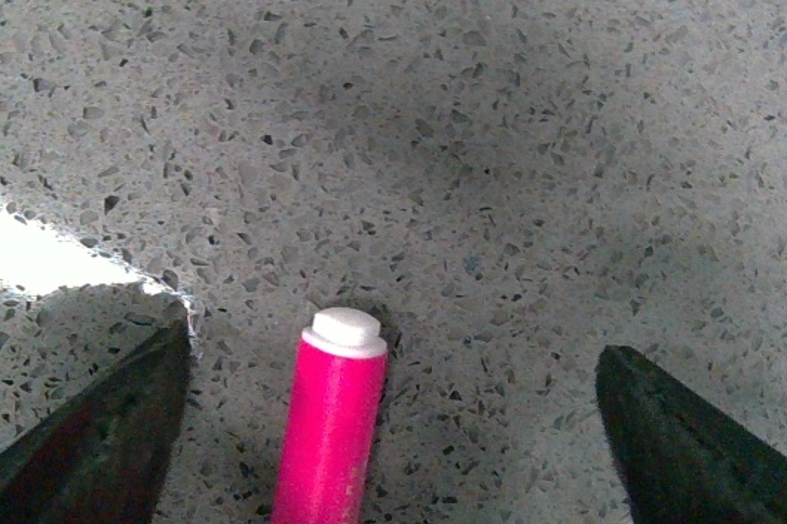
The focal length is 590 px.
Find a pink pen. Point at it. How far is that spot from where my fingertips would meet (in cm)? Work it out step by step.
Where the fingertips would meet: at (394, 358), depth ≈ 10.0 cm
Pink pen: at (328, 449), depth ≈ 9.5 cm
Forward = object depth − fingertip depth = 9.5 − 10.0 = -0.5 cm
Right of the fingertips ≈ -1.1 cm
Down from the fingertips ≈ 1.3 cm
Total distance = √(forward² + right² + down²) = √((-0.5)² + (-1.1)² + 1.3²) = 1.8 cm
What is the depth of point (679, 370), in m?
0.117
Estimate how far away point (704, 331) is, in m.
0.118
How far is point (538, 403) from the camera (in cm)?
11.2
